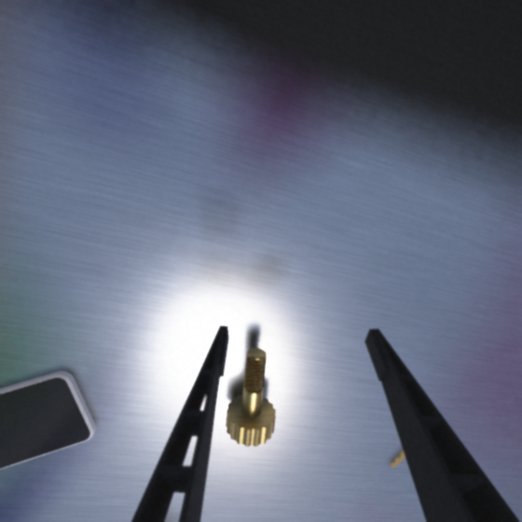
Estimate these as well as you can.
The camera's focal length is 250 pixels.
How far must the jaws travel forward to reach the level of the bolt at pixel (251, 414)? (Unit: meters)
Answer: 0.014 meters
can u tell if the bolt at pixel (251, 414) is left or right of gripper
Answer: Left
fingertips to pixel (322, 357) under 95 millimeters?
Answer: No
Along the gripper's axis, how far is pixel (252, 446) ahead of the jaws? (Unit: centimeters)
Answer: 1.3 centimeters
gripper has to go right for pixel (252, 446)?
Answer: No
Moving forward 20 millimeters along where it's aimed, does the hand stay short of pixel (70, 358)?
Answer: Yes
